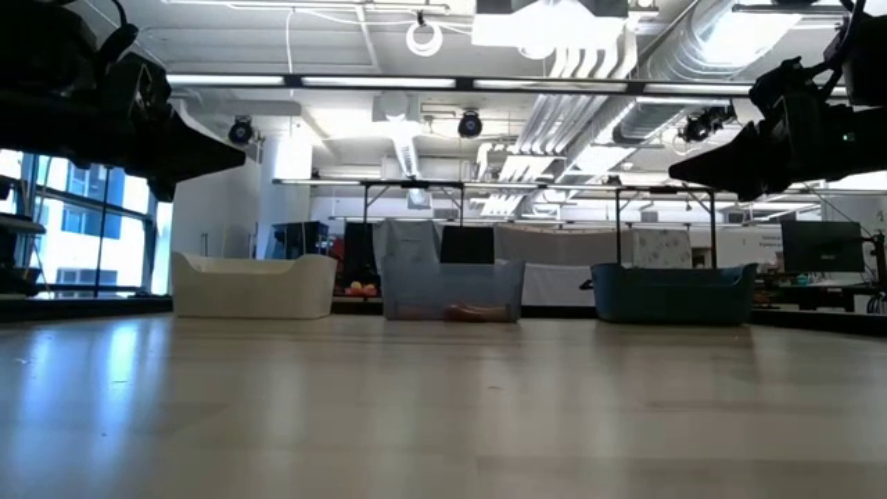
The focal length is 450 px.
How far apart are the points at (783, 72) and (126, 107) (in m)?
0.55
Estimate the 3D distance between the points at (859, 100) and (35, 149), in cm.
75.5
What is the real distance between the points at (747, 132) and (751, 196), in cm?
10.1
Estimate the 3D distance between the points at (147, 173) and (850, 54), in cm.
67.2
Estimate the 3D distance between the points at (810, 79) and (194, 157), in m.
0.56
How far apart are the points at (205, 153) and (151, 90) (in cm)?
8.6
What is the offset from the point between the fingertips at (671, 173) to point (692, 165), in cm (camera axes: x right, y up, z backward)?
1.3, 0.6, 1.5
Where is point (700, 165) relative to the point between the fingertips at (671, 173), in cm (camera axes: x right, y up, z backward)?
1.9, 0.5, 1.9
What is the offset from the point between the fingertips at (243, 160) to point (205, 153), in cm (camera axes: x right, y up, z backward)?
-2.6, 0.2, 2.4
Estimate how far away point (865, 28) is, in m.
0.40
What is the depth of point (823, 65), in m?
0.39
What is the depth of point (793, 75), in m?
0.40
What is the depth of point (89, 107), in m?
0.40
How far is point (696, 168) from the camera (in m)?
0.45
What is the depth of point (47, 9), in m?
0.40
